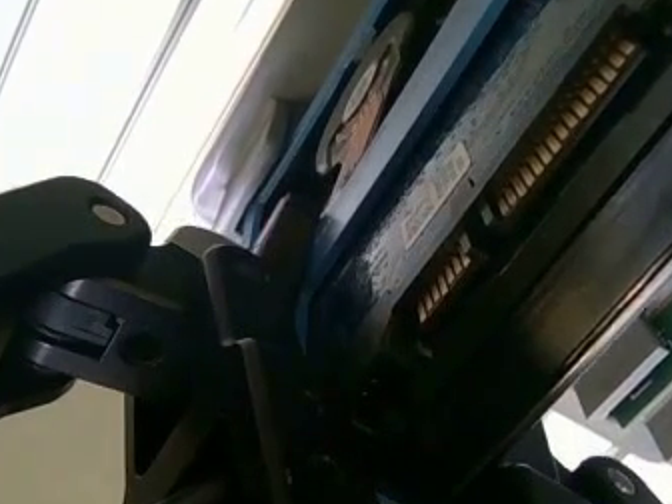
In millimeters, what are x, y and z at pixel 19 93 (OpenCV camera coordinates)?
(-99, -49, 248)

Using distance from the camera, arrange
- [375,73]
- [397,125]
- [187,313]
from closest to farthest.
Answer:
[187,313] < [397,125] < [375,73]

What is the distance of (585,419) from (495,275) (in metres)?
0.201

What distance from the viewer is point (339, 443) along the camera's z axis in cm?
8.5

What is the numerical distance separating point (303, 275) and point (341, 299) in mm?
18

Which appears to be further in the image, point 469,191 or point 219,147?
point 219,147

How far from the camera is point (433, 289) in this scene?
0.103 m

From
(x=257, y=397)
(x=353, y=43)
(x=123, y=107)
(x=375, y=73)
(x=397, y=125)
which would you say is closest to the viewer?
(x=257, y=397)

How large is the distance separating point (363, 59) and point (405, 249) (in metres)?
0.079

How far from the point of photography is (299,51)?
0.239 metres

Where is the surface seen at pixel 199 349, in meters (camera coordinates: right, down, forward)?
(-0.018, 0.013, 0.104)

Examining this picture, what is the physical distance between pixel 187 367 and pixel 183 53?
0.158 meters

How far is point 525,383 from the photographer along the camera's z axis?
0.316 feet

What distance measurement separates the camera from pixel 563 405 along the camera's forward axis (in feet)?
0.938

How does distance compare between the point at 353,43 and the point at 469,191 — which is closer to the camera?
the point at 469,191

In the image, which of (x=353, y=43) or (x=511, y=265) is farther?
(x=353, y=43)

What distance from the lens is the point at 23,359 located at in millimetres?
96

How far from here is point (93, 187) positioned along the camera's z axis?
0.354 ft

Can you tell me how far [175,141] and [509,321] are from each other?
0.179 meters

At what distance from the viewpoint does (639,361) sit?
10.01 inches

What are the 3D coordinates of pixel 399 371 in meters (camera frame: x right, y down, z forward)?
(0.008, 0.016, 0.103)

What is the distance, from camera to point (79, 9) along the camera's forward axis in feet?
0.775

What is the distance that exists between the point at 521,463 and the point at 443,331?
0.94 inches
